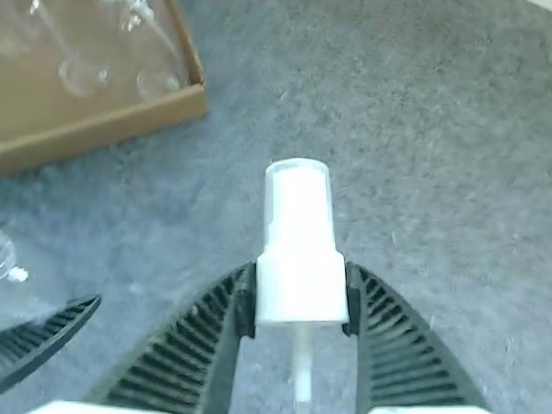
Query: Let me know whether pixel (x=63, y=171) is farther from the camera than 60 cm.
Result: no
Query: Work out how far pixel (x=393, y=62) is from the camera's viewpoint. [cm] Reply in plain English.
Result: Depth: 36.2 cm.
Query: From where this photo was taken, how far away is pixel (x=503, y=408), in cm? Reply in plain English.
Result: 30.0 cm from the camera.
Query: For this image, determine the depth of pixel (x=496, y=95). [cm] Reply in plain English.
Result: It's roughly 35.9 cm from the lens.
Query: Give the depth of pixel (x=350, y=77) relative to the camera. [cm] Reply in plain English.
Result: I'd estimate 35.7 cm.
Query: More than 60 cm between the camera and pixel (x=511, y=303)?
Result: no
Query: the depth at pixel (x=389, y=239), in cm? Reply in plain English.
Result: 32.5 cm, roughly.
